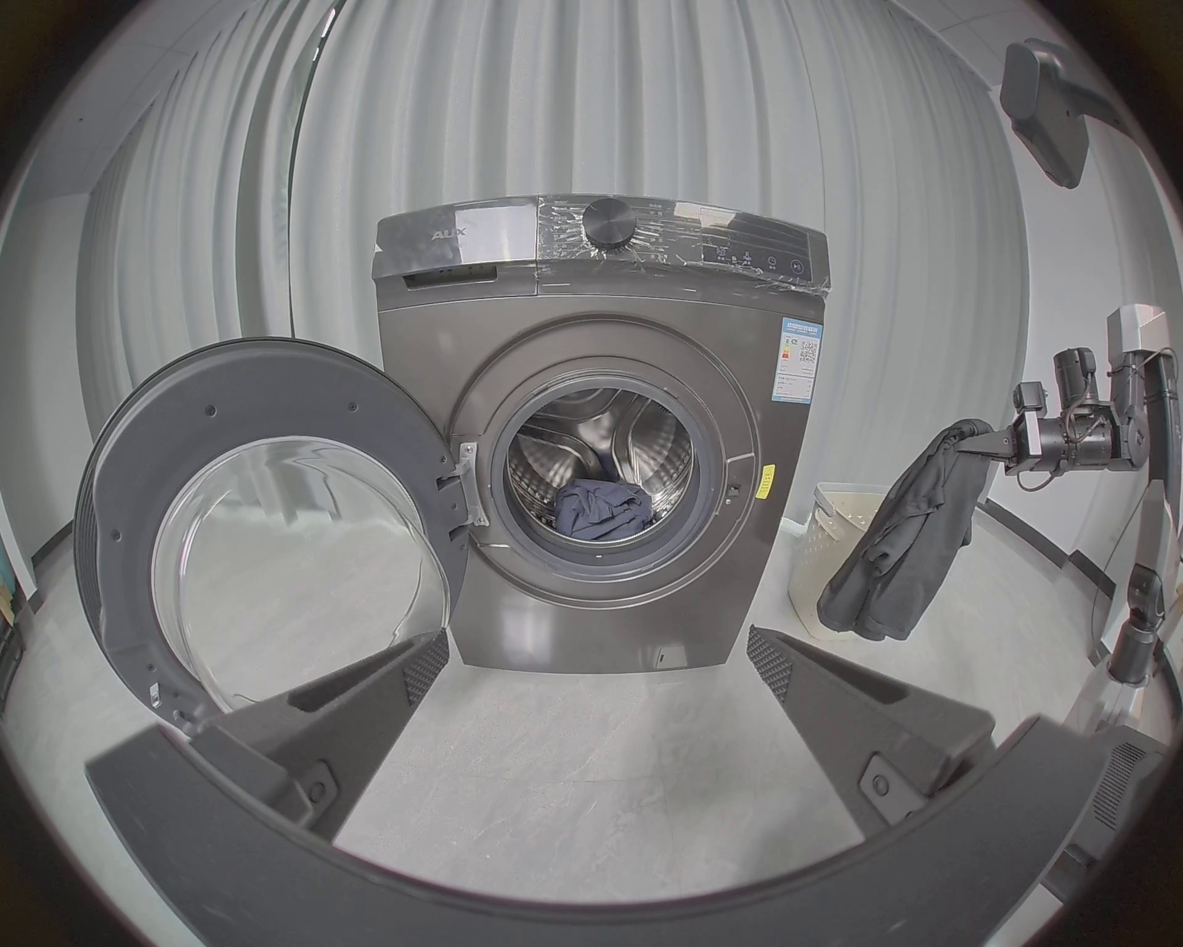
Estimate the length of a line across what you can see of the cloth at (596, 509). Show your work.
Actual span ~ 21.1 cm
Endpoints: (555, 509), (652, 509)
Span in pixels = 652 - 555 = 97 px
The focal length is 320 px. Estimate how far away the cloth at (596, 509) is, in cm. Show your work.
Depth = focal length * actual span / span in pixels = 320 * 21.1 / 97 = 69.6 cm
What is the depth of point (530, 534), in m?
0.504
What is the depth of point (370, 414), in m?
0.278
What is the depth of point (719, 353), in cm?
36.9
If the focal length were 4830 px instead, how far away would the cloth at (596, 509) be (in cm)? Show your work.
Depth = focal length * actual span / span in pixels = 4830 * 21.1 / 97 = 1050.6 cm
